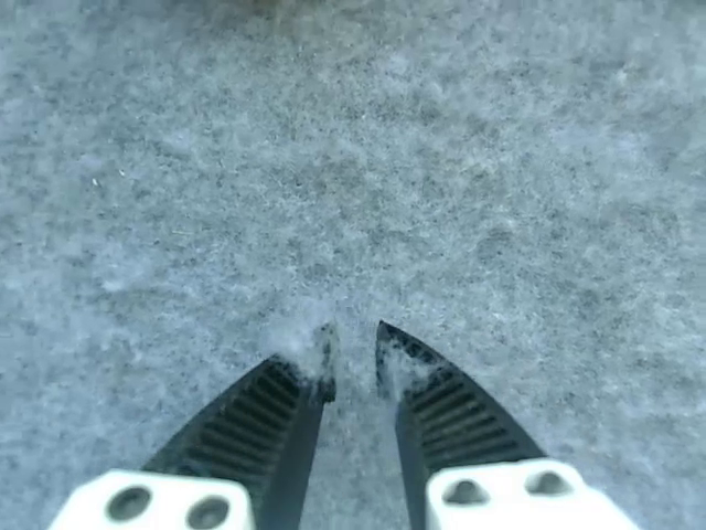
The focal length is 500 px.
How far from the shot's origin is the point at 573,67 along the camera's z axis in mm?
134

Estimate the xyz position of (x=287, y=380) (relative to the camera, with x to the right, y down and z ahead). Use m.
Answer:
(-0.014, 0.025, 0.109)

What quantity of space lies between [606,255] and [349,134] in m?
0.07

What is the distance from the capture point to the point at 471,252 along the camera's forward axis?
0.434 ft

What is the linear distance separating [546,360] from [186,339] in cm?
9.6

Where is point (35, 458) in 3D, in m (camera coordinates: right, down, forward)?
(-0.087, 0.054, 0.137)

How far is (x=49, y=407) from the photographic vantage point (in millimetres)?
138

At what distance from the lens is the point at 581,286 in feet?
0.42

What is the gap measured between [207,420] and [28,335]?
0.267ft

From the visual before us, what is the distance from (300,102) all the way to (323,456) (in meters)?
0.10

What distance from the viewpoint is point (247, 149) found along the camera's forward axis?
0.14 meters

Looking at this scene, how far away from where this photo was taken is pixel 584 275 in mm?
129

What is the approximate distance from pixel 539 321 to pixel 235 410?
80mm

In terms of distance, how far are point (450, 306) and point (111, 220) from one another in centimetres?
9.8

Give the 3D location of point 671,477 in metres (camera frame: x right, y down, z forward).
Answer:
(0.079, 0.053, 0.123)

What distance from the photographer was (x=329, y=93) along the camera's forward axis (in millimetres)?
140

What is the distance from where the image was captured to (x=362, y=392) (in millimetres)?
131

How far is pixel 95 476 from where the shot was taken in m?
0.14
